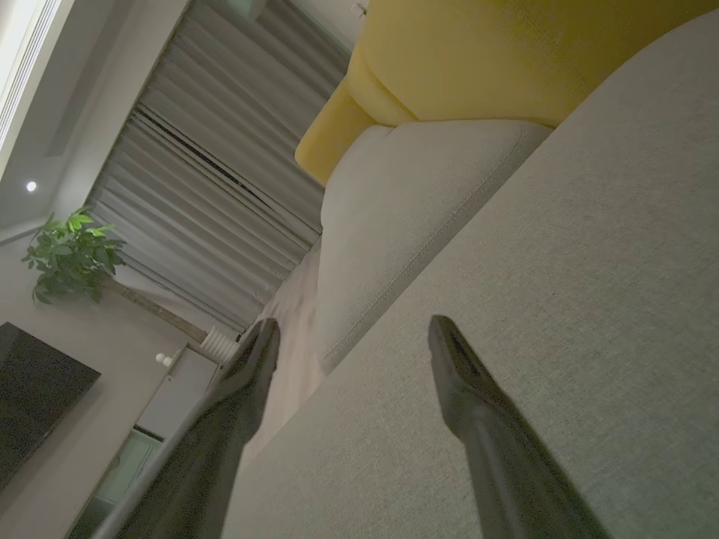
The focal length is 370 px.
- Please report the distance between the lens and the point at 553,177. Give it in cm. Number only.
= 33.9
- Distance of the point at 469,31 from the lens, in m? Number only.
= 0.566
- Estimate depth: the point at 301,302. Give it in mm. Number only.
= 2648
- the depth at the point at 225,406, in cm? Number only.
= 8.0
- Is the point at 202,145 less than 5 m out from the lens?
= Yep
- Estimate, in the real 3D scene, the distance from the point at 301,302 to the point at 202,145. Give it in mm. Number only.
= 1933
